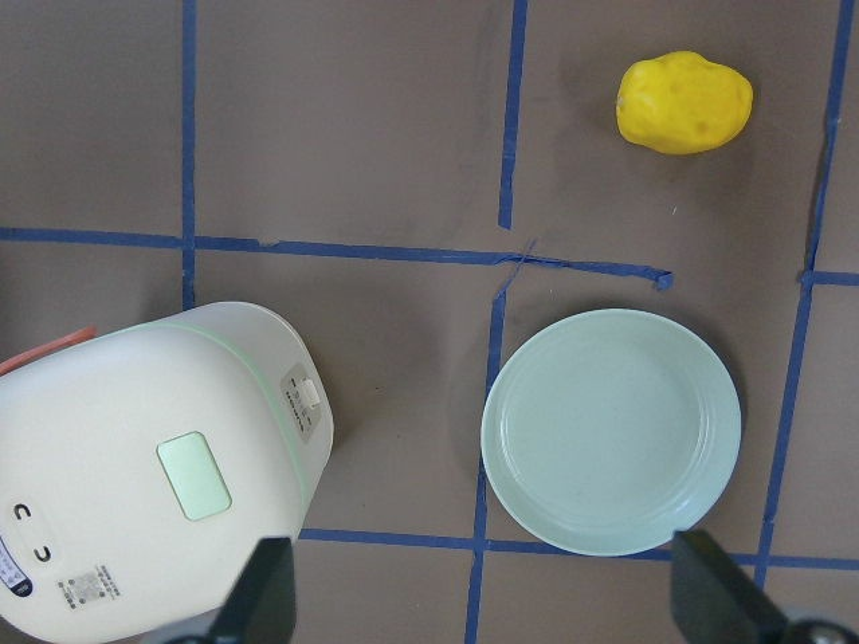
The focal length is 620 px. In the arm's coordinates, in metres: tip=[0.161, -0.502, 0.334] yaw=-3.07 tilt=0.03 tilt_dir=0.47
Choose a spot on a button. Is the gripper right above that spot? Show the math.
Button: at (195, 476)
Where the gripper would land: (460, 350)
Offset right in the picture ≈ -0.140 m
Offset up in the picture ≈ -0.036 m
Picture right, in the arm's axes = (cos(yaw), sin(yaw)) = (cos(-3.07), sin(-3.07)) = (-0.997, -0.072)
Picture up, in the arm's axes = (-sin(yaw), cos(yaw)) = (0.072, -0.997)
Move = offset right * picture right + offset up * picture up = -0.140 * (-0.997, -0.072) + (-0.036) * (0.072, -0.997) = (0.137, 0.046) m
Goal = tip + move = (0.161, -0.502) + (0.137, 0.046) = (0.298, -0.456) m
Distance to move = sqrt(0.137^2 + 0.046^2) = 0.145 m
Lined up (within 0.02 m)? 0.145 >= 0.02, so no
